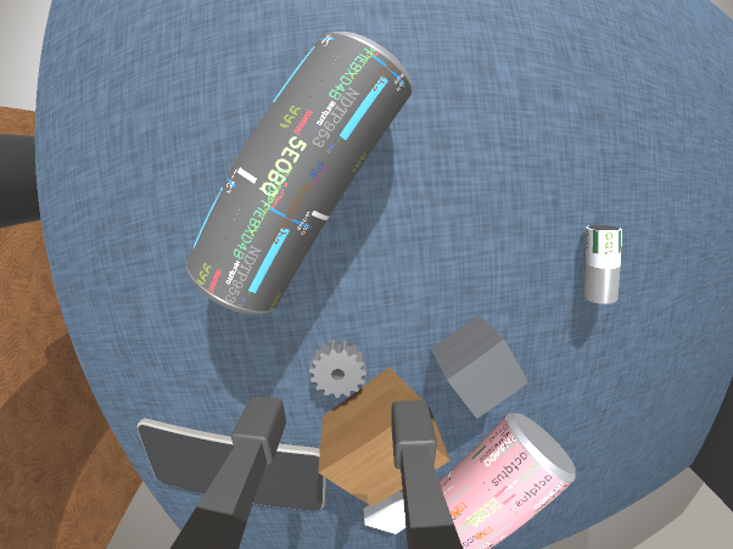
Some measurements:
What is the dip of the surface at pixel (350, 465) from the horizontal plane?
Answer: 0°
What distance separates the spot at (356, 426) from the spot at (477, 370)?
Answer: 8 cm
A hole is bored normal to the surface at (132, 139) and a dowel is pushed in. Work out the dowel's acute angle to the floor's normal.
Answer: 0°
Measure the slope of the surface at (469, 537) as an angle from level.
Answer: 28°
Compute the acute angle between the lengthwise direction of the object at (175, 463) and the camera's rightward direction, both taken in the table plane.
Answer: 7°
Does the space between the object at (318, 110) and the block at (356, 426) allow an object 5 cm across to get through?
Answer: Yes
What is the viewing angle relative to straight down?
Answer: 14°
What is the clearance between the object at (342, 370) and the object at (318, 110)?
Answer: 4 cm
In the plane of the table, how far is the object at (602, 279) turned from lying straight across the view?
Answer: 82°
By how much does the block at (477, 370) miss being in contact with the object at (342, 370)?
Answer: 4 cm
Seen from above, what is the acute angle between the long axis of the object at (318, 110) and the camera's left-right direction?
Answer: 58°
